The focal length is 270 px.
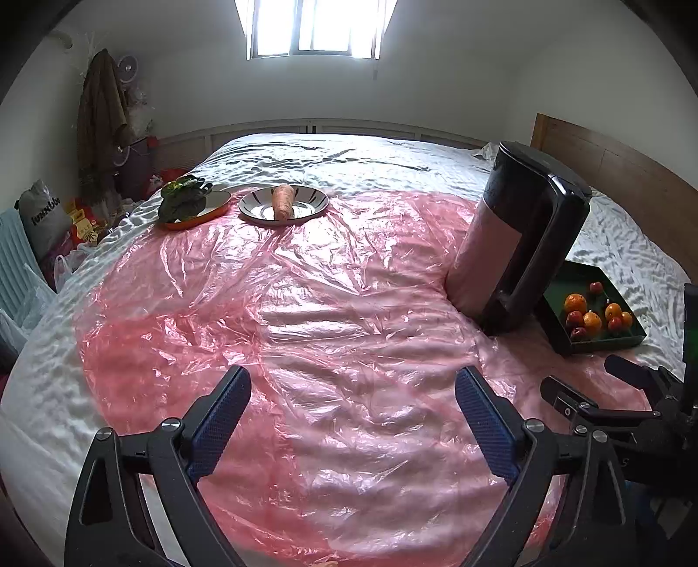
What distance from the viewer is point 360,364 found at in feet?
0.836

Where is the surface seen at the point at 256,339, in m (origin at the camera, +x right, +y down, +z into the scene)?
(-0.100, 0.048, 0.270)

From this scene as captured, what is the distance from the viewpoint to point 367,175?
72.2 cm

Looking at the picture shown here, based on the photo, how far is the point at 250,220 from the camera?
0.482m

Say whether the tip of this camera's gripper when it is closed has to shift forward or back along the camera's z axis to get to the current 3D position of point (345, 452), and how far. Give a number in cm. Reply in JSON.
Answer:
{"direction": "forward", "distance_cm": 5.1}

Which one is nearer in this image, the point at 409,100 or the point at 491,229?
the point at 491,229

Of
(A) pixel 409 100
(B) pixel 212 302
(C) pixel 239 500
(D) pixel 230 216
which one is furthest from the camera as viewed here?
(A) pixel 409 100

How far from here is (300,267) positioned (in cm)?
37.2

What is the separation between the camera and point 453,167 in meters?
0.967

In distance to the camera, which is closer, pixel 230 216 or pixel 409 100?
pixel 230 216

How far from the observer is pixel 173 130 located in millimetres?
1487

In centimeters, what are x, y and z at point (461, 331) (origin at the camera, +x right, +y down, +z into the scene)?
(13.6, 4.6, 30.9)

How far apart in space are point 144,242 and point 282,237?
0.932 ft

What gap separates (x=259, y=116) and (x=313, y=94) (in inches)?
17.08

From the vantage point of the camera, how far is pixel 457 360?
0.875 feet

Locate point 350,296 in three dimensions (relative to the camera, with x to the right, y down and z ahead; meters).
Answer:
(-0.001, 0.003, 0.334)

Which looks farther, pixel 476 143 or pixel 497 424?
pixel 476 143

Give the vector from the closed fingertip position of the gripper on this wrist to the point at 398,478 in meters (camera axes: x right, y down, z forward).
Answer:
(0.035, 0.103, 0.034)

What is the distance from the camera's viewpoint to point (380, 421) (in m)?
0.205

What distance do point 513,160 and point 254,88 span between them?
2030mm

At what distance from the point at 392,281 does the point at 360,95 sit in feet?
6.129

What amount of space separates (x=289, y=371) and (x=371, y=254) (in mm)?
229

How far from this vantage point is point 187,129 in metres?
1.517

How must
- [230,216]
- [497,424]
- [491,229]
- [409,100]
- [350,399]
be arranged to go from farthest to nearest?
[409,100] → [230,216] → [491,229] → [350,399] → [497,424]

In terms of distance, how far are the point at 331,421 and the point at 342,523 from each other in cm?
8.8

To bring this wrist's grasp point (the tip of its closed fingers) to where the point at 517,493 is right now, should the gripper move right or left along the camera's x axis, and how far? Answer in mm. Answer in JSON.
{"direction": "right", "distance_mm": 39}

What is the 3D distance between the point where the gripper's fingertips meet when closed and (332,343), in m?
0.147
